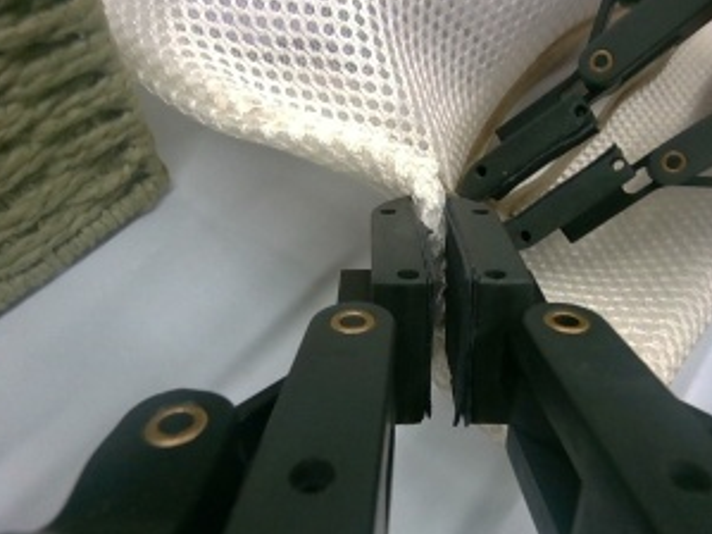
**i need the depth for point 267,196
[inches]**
6.4 in

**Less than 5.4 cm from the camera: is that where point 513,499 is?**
No

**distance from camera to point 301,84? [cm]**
11.7 cm

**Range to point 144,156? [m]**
0.139 m

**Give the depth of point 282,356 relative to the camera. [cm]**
13.7 cm

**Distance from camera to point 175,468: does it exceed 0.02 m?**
Yes

